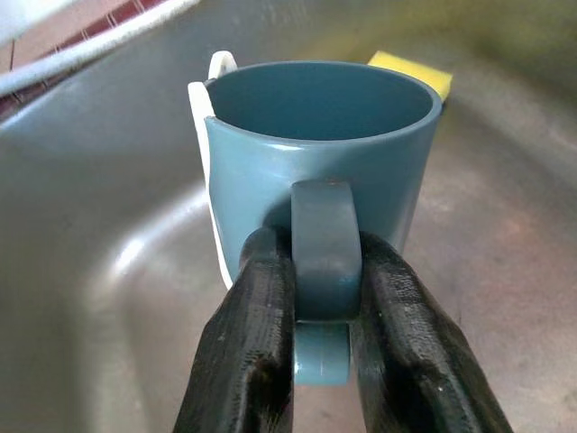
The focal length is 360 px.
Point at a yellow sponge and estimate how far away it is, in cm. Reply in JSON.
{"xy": [437, 78], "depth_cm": 26.4}
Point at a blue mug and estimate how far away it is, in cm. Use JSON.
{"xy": [315, 148], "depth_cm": 8.8}
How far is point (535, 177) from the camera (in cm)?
23.7
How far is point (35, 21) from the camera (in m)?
0.253
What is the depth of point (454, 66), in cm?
27.3
